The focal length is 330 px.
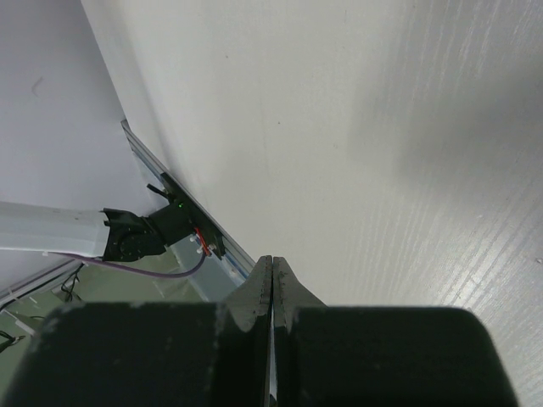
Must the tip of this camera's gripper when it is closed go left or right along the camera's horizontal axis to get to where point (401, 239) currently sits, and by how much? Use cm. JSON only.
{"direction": "right", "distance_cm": 7.7}

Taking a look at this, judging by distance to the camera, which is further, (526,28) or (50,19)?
(50,19)

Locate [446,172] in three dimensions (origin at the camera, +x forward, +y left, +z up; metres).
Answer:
(0.154, -0.081, 0.017)

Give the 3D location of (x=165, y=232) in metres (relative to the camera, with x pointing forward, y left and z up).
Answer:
(0.531, 0.185, -0.041)

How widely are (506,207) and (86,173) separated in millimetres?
792

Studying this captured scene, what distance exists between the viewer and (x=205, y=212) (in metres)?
0.524

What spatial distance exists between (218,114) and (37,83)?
465mm

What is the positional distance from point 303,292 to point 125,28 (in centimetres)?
46.7

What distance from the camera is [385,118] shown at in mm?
166

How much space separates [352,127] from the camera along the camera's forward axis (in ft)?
0.614

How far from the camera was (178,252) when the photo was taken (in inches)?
36.62

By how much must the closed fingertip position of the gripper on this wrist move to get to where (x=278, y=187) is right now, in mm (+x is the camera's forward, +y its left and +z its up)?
(145, -2, 35)

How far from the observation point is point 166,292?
3.699 feet

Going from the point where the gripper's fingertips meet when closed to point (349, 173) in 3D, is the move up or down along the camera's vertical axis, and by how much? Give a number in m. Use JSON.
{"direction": "up", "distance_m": 0.039}

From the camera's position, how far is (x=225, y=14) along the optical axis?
23.6 centimetres

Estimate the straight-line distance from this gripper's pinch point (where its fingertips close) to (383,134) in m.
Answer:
0.083

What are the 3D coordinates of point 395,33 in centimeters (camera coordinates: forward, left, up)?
(14.2, -5.2, 7.8)

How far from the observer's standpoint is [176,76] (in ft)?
1.175

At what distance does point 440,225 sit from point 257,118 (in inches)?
6.44

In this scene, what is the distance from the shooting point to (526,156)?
12.2cm

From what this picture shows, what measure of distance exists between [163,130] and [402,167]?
1.370 ft

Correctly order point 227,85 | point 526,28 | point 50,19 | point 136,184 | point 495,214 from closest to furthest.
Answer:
1. point 526,28
2. point 495,214
3. point 227,85
4. point 50,19
5. point 136,184

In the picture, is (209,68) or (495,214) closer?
(495,214)

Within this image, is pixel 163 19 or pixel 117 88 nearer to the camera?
pixel 163 19

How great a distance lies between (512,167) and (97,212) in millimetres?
506

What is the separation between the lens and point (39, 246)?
16.61 inches

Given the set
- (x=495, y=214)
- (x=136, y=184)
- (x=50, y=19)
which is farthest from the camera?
(x=136, y=184)
